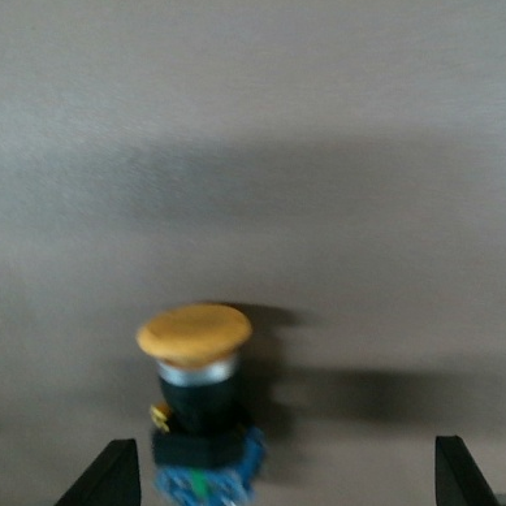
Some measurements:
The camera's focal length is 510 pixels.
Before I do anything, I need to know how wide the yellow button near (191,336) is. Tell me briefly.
The yellow button near (191,336) is roughly 3.8cm across.
